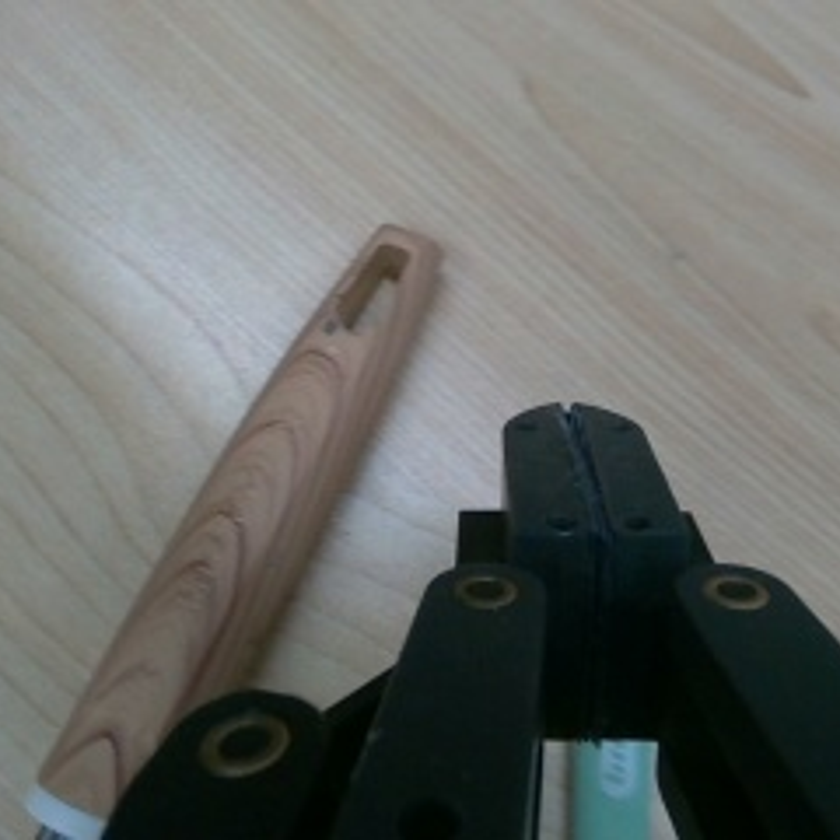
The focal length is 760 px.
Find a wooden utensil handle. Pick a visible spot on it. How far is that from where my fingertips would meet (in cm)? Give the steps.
Where the fingertips would meet: at (562, 464), depth: about 11.2 cm
Wooden utensil handle: at (201, 617), depth: about 12.7 cm
Ahead = object depth - fingertip depth = 12.7 - 11.2 = 1.5 cm
Right of the fingertips: about -5.9 cm
Down from the fingertips: about 2.7 cm
Straight-line distance = sqrt(ahead^2 + right^2 + down^2) = sqrt(1.5^2 + (-5.9)^2 + 2.7^2) = 6.7 cm
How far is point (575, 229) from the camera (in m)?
0.177
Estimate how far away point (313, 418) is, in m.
0.144
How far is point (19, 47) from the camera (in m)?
0.171
